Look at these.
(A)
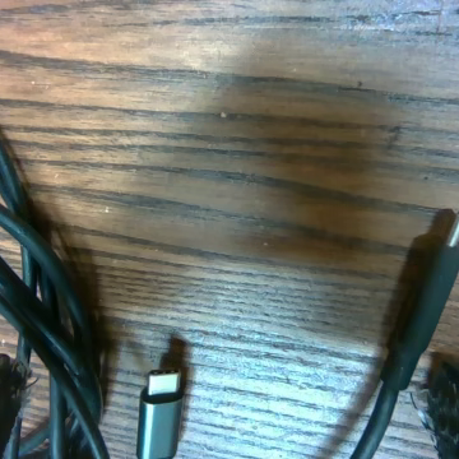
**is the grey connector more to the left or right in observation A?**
Left.

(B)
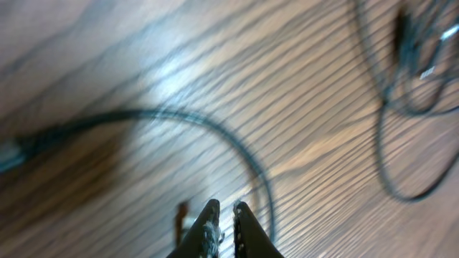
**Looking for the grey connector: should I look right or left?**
Left.

